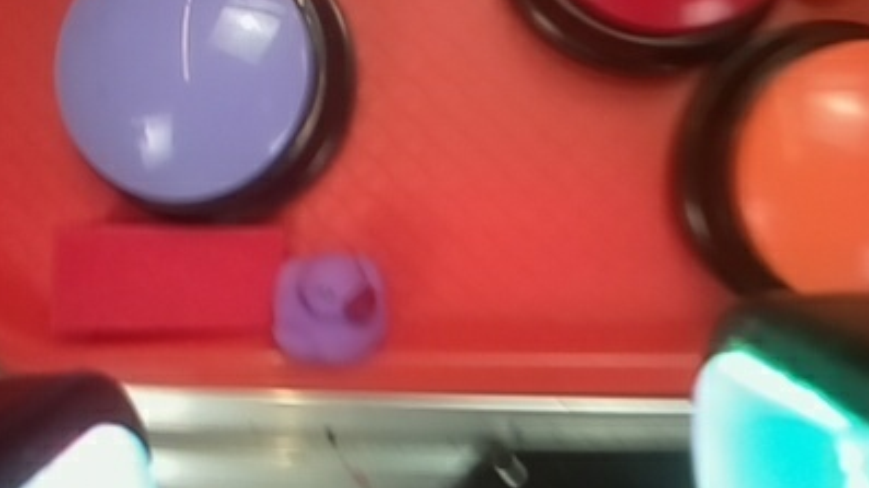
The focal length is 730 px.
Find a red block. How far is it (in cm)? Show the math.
Location: (171, 276)
Edge pixels: (53, 279), (274, 282)
Apparent size = sqrt((274 - 53)^2 + (282 - 279)^2) = 221 px
True size: about 6.0 cm
Distance = focal length * true size / apparent size = 730 * 6.0 / 221 = 19.8 cm
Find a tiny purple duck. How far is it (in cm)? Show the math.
Location: (331, 309)
Edge pixels: (274, 308), (384, 308)
Apparent size = 384 - 274 = 110 px
True size: about 2.9 cm
Distance = focal length * true size / apparent size = 730 * 2.9 / 110 = 19.2 cm
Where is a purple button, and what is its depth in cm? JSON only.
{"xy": [184, 68], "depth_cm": 18.2}
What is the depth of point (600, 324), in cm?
20.3
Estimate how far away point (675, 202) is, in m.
0.21
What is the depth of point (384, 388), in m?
0.20
